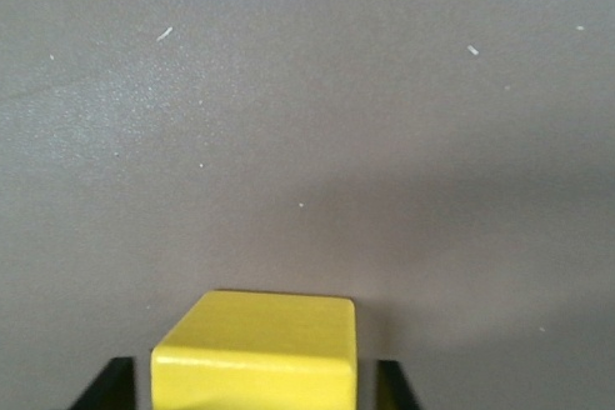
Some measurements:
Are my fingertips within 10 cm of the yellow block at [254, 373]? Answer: yep
